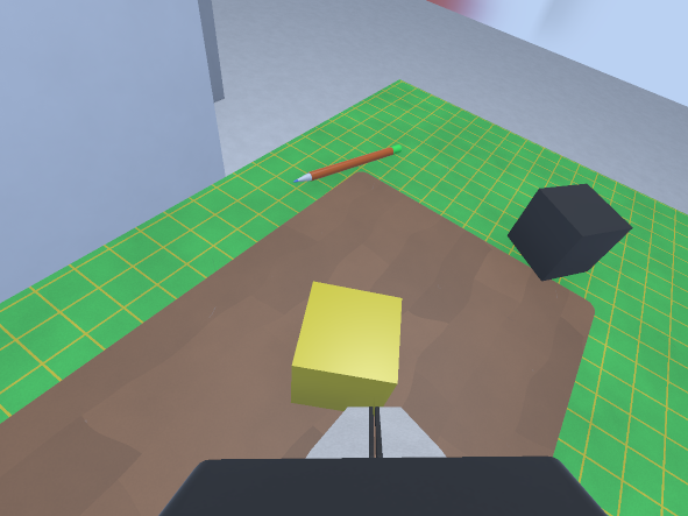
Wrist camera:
Q: State whether the pen at (349, 163) appears left or right of the gripper.
A) right B) left
A: B
Q: State whether the cube at (566, 231) appears left or right of the gripper.
A) right B) left
A: A
Q: State whether the cube at (347, 348) appears left or right of the gripper.
A) right B) left
A: B
Q: State whether the surface at (326, 263) appears left or right of the gripper.
A) left B) right
A: A
Q: State whether the surface at (161, 454) appears left or right of the gripper.
A) left B) right
A: A
Q: State whether the surface at (307, 282) appears left or right of the gripper.
A) left B) right
A: A
